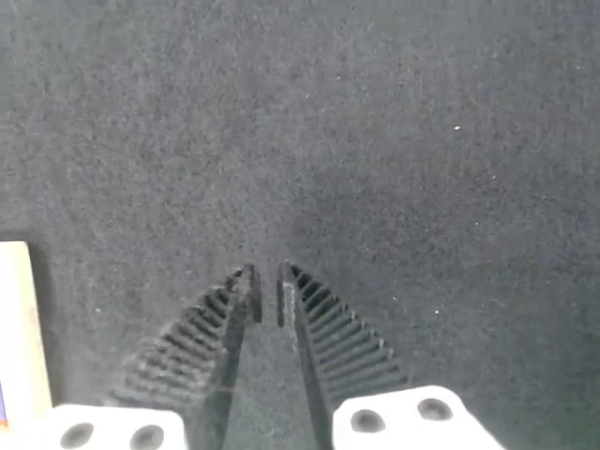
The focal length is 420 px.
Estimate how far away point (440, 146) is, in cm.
13.9
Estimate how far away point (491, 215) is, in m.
0.141
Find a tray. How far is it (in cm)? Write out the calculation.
Pixel: (14, 328)
Opposite edges: (26, 243), (26, 421)
Apparent size = 421 − 243 = 178 px
Real size ≈ 5.9 cm
Depth = focal length × real size / apparent size = 420 × 5.9 / 178 = 13.9 cm
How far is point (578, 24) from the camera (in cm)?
13.4
